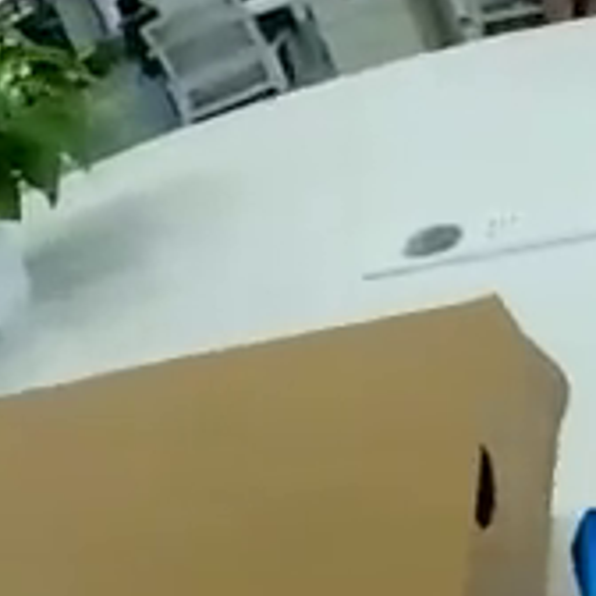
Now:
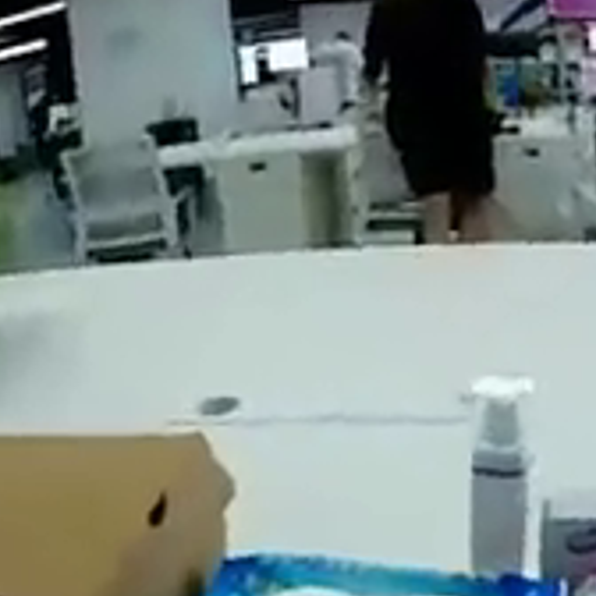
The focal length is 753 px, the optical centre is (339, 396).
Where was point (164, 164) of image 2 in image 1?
[254, 13]
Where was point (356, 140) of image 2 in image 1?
out of view
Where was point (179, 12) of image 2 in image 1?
out of view
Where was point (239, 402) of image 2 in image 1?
[461, 231]
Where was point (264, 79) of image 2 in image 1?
out of view
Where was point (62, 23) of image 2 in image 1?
out of view
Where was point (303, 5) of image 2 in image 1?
out of view
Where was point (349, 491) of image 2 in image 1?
out of view
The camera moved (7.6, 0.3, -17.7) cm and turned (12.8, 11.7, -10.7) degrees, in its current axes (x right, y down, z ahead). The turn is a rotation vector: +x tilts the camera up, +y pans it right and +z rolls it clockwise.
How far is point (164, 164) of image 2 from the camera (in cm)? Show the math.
In image 1: (254, 13)
Lens distortion: too large to triangulate
Estimated depth ≈ 339.1 cm
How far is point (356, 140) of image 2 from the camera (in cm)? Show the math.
In image 1: out of view, so can't triangulate
Estimated depth ≈ 312.9 cm
